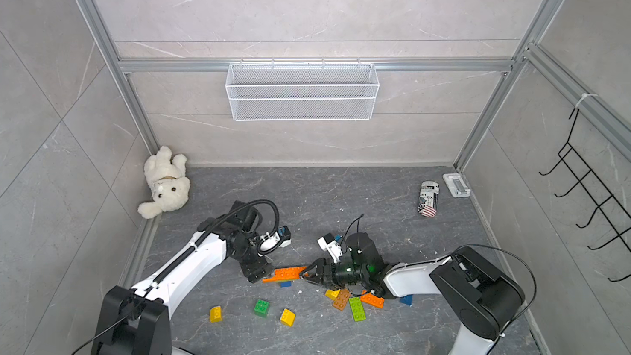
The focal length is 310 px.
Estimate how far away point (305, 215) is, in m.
1.088
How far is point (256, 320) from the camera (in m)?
0.859
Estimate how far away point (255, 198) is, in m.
1.133
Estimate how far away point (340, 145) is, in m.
1.202
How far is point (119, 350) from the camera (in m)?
0.441
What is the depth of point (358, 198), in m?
1.133
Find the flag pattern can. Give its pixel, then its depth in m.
(428, 189), 1.111 m
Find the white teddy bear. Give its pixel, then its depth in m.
(169, 183), 1.053 m
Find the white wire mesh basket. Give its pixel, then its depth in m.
(348, 95), 0.955 m
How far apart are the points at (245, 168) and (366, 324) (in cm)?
71.3
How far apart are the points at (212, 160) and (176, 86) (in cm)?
33.0
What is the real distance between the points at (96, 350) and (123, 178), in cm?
68.0
